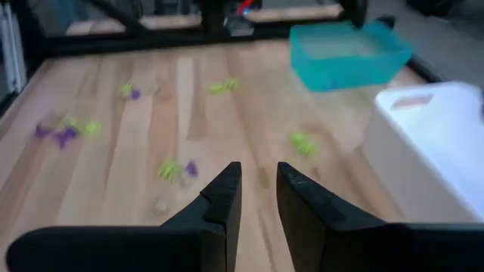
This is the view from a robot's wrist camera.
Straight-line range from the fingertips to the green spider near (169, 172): 22.6 centimetres.
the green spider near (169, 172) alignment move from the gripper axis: Left by 10.1 centimetres and down by 9.8 centimetres.
